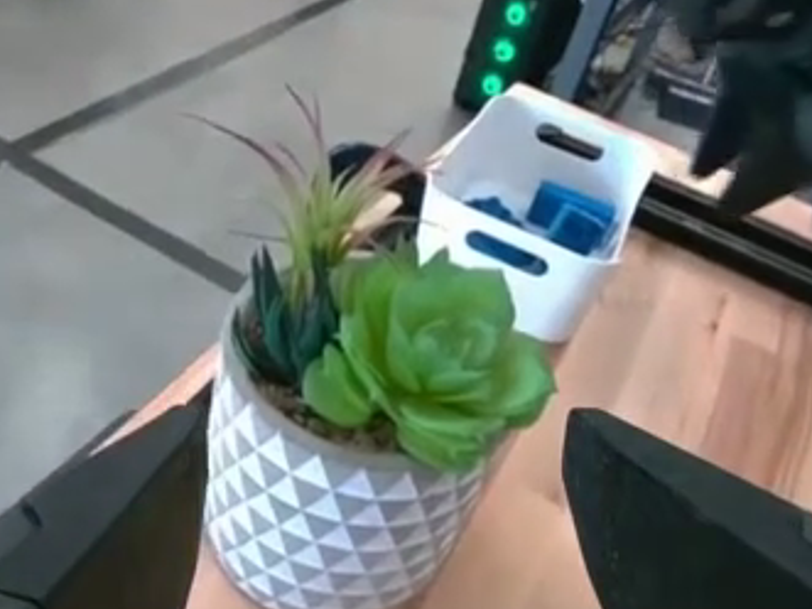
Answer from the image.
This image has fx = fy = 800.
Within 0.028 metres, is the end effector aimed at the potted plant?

nope

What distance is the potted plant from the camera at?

0.288 metres

